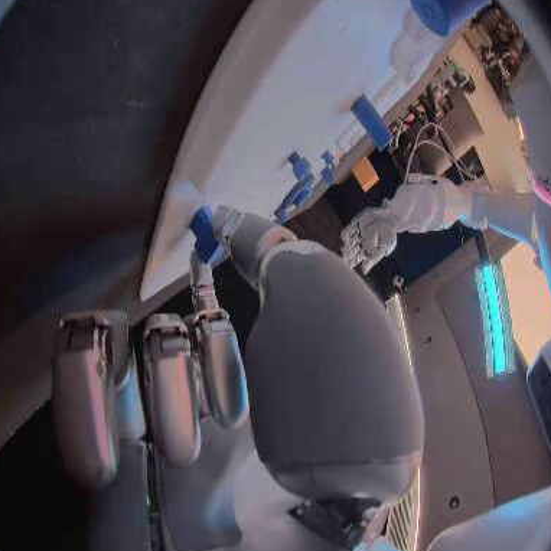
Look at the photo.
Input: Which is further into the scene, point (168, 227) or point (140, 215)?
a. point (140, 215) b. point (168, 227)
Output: b. point (168, 227)
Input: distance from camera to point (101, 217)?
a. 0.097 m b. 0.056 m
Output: b. 0.056 m
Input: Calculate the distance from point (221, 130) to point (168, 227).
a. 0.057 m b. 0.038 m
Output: a. 0.057 m
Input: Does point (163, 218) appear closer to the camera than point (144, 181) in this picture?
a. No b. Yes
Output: a. No
